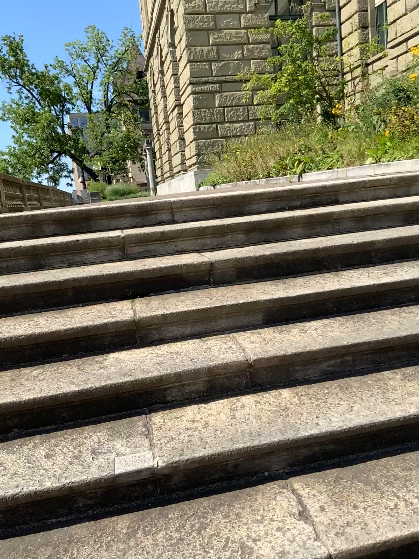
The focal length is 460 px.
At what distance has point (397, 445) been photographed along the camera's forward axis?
1.58 meters

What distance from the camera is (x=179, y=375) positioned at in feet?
5.59

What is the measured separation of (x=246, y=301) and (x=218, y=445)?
772 millimetres

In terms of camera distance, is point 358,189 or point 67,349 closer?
point 67,349

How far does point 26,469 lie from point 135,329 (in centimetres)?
72

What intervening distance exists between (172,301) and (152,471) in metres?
0.81

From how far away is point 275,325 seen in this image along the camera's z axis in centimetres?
204

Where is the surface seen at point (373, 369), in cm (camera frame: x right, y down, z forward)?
(66, 38, 186)

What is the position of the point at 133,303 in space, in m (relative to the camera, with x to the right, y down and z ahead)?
(-0.34, 0.13, 2.07)

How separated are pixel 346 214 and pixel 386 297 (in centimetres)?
75

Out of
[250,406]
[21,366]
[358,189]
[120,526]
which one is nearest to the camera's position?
[120,526]

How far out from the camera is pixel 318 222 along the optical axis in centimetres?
271

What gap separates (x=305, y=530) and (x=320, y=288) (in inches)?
44.4

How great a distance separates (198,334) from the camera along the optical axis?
2010 millimetres

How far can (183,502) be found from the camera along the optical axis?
4.61 ft

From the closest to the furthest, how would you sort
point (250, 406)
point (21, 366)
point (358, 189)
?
point (250, 406) < point (21, 366) < point (358, 189)

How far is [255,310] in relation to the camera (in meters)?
2.09

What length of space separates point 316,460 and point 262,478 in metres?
0.19

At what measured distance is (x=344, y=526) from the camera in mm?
1242

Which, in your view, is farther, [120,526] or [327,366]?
[327,366]

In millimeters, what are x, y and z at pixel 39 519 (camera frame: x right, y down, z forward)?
(-504, 733, 1379)

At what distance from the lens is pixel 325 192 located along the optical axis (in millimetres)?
2938
